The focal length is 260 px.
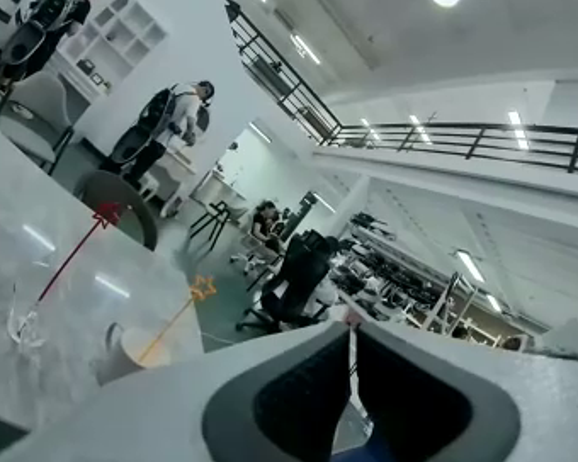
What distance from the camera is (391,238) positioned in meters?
3.303

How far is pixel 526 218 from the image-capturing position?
6.089ft

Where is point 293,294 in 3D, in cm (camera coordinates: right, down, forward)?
(2.9, 58.3, 236.3)

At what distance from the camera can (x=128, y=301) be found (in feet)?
1.832

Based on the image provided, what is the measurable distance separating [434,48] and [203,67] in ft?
15.560

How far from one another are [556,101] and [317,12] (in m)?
5.730

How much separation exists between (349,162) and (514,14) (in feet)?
13.662

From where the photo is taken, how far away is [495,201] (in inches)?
82.28

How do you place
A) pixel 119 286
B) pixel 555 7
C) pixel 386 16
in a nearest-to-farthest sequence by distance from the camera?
1. pixel 119 286
2. pixel 555 7
3. pixel 386 16

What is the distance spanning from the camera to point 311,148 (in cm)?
565.7

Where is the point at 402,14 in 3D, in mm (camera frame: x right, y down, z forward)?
(2165, -4578, 3880)

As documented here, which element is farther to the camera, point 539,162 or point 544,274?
point 544,274

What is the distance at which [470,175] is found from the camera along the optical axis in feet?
7.942

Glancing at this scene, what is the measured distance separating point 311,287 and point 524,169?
98.92 inches

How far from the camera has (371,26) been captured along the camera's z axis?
4.661 m

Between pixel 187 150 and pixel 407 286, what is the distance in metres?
3.412

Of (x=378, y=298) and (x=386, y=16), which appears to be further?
(x=386, y=16)

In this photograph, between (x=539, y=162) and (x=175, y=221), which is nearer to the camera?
(x=539, y=162)

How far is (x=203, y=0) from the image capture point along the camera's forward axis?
9.516 ft

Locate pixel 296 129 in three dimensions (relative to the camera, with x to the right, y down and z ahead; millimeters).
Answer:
(113, -2249, 5473)

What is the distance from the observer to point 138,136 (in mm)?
2429

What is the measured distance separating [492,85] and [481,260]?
324.2 centimetres

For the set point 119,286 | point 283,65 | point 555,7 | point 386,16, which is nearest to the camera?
point 119,286
